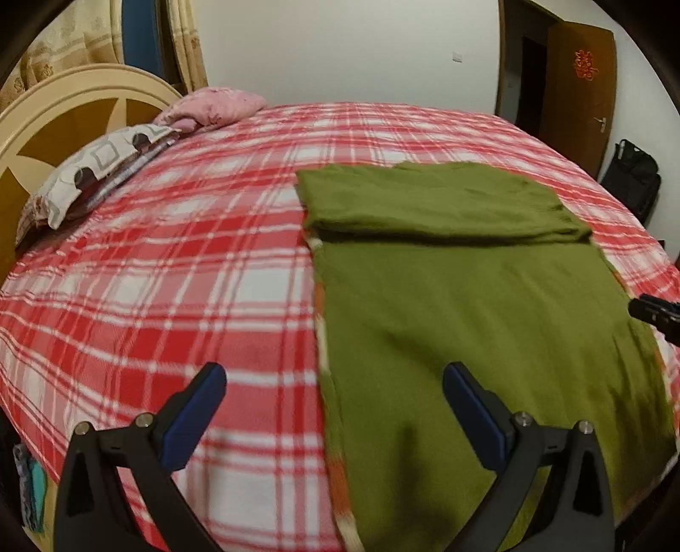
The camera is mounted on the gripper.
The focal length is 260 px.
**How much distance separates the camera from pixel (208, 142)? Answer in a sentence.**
I'd say 59.7 cm.

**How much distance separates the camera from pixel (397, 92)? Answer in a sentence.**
I'd say 149.6 cm.

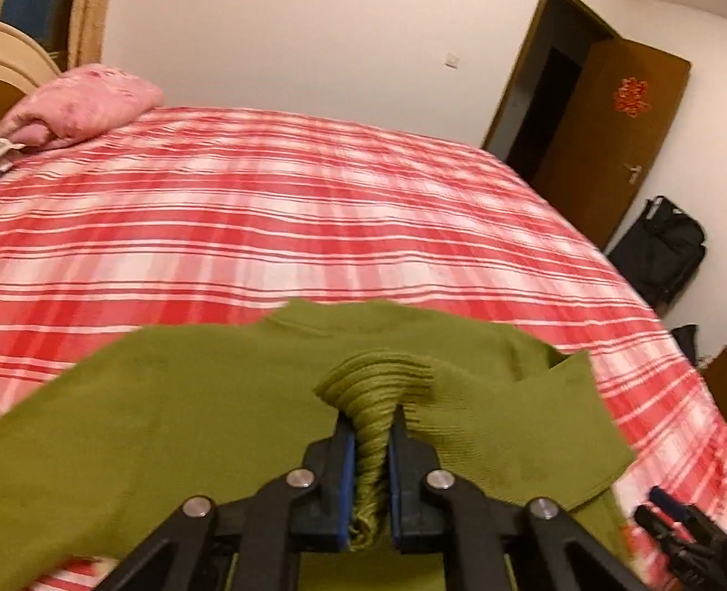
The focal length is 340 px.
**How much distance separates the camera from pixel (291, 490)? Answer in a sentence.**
I'd say 6.7 cm.

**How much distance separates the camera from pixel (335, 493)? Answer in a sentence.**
I'd say 7.0 cm.

